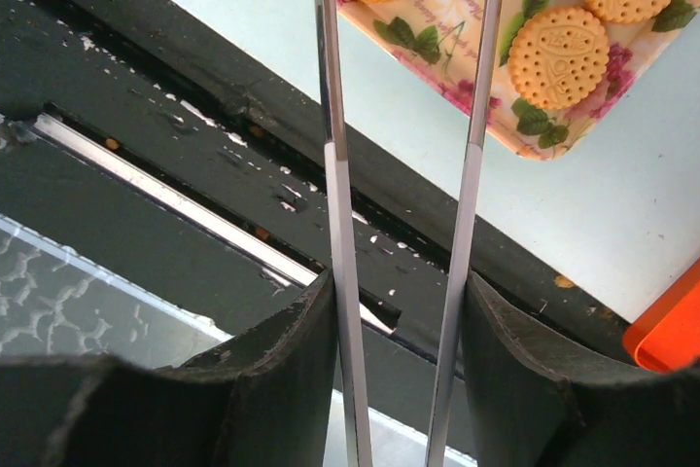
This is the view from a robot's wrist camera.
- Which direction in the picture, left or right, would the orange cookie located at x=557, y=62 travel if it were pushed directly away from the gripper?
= right
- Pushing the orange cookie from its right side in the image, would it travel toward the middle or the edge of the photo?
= the middle
